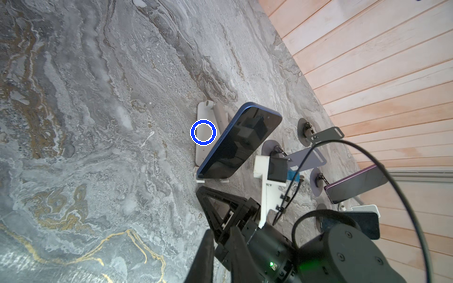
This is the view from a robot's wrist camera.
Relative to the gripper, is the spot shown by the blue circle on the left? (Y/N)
Y
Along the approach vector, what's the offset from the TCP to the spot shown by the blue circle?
8.3in
